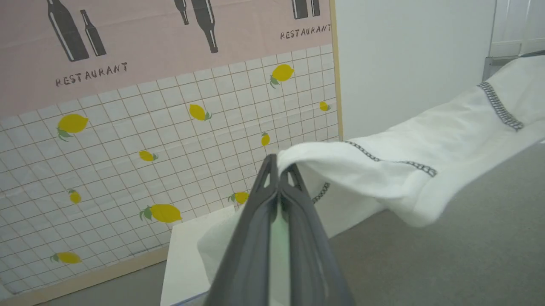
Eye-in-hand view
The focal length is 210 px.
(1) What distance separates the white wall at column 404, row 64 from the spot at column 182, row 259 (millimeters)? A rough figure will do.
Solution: approx. 1161 mm
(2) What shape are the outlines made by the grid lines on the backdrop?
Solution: The grid lines form small squares.
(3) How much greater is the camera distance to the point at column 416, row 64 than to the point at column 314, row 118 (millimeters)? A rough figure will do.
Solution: approx. 228 mm
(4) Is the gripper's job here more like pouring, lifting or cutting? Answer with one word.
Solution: Lifting
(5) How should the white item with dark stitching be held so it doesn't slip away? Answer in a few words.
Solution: Pinch the fabric firmly
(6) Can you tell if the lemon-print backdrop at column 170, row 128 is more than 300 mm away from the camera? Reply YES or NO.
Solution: YES
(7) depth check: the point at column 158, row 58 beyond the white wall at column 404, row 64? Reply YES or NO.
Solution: NO
